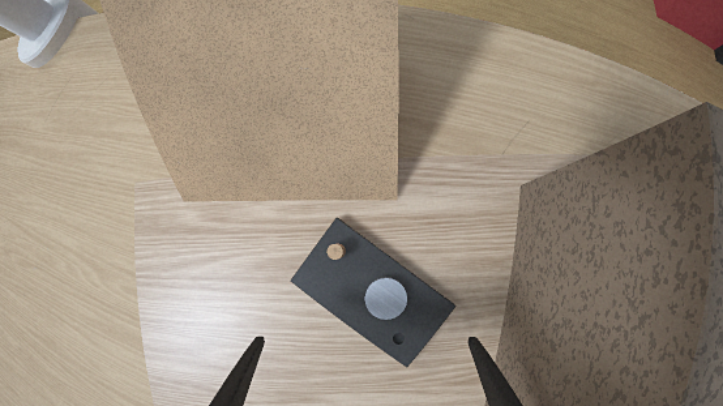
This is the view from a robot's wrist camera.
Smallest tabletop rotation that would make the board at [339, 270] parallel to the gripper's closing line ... 37°
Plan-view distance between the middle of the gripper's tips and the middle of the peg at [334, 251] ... 4 cm
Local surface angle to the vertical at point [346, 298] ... 90°
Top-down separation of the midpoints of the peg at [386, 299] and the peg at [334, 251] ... 4 cm
